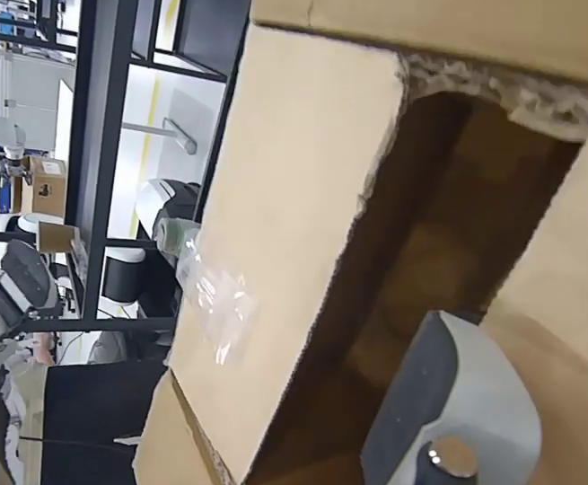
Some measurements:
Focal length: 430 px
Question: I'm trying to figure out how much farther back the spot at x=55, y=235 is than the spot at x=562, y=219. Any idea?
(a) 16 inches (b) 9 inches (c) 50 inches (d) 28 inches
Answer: (d)

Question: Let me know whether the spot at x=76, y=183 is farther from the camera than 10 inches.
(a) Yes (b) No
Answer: (a)

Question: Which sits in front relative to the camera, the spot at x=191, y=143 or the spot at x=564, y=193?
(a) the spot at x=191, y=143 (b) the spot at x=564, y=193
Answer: (b)

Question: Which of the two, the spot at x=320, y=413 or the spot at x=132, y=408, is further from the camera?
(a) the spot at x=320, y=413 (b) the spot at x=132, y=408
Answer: (b)

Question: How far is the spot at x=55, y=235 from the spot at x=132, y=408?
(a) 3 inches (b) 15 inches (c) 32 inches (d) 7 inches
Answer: (b)

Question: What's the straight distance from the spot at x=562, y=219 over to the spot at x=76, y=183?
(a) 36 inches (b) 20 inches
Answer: (a)

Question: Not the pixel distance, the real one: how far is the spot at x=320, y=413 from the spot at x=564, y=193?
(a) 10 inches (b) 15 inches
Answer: (a)

